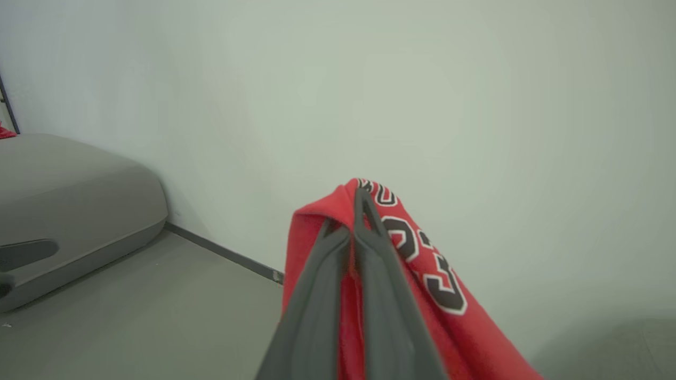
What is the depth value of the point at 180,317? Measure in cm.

74.4

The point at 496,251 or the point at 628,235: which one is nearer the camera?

point at 628,235

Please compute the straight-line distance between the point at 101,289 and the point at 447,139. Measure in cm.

110.9

